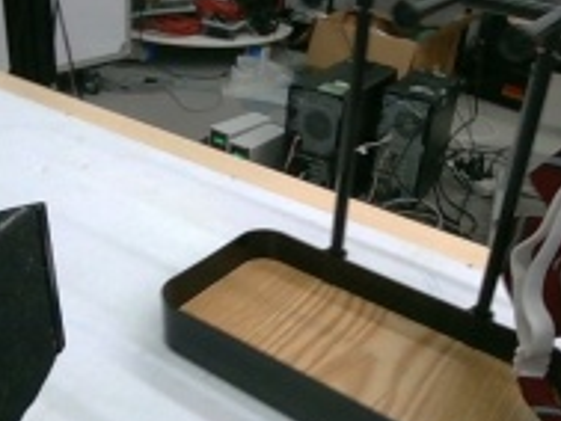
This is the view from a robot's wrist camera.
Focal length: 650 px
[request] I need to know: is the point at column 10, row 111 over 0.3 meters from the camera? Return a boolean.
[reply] True
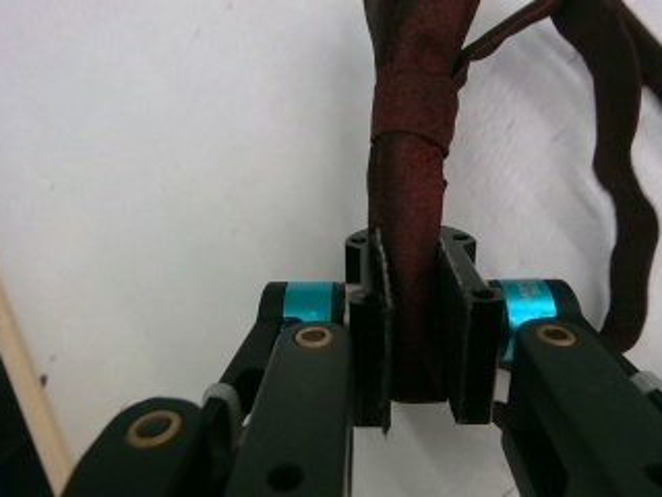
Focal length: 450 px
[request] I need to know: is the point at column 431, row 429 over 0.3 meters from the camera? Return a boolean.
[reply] False
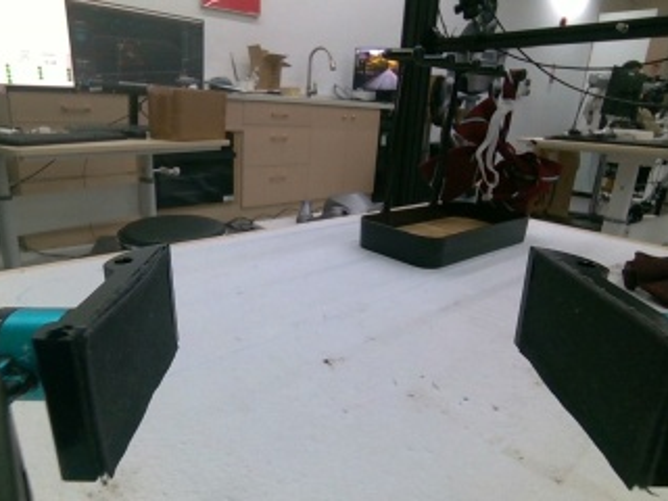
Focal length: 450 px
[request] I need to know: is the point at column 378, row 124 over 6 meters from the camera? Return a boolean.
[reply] False
